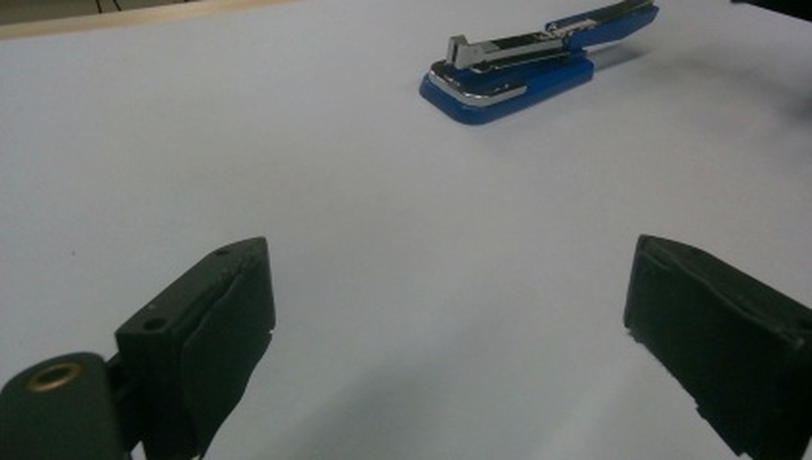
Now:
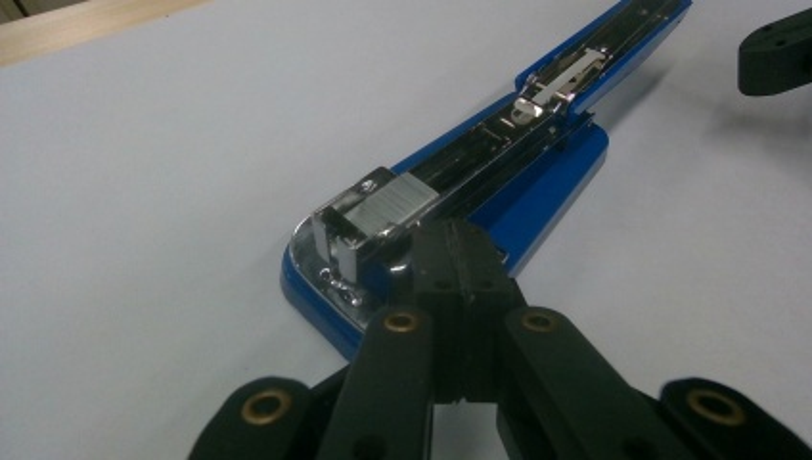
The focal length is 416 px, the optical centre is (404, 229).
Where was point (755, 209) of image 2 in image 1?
[670, 109]
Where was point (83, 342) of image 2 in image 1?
[335, 94]
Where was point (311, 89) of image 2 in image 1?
[434, 32]
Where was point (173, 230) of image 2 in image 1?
[368, 70]
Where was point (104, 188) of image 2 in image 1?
[335, 53]
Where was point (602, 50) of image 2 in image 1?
[595, 20]
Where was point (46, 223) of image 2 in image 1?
[312, 60]
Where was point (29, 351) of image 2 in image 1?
[315, 93]
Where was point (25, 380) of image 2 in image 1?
[316, 100]
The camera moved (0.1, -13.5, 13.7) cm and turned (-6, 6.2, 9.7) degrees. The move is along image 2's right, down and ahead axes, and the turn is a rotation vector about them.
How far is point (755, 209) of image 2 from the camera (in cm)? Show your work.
Match in image 1: (670, 109)
Lens distortion: small
Without the rotation = (670, 109) rotated by (6, -6.2, -9.7) degrees = (593, 30)
Shift in y = 30 - 209 = -179 px
Pixels from centre = 30 - 229 = -199 px
Depth = (focal length * move down - pixels from centre * move ahead) / shift = (416 * (-13.5) - (-199) * 13.7) / (-179) = (-5616 - (-2726.3)) / (-179) = -2889.7 / (-179) = 16.1 cm
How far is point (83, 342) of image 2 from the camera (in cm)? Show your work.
Match in image 1: (335, 94)
Lens distortion: small
Without the rotation = (335, 94) rotated by (6, -6.2, -9.7) degrees = (257, 58)
Shift in y = 58 - 342 = -284 px
Pixels from centre = 58 - 229 = -171 px
Depth = (focal length * move down - pixels from centre * move ahead) / shift = (416 * (-13.5) - (-171) * 13.7) / (-284) = (-5616 - (-2342.7)) / (-284) = -3273.3 / (-284) = 11.5 cm
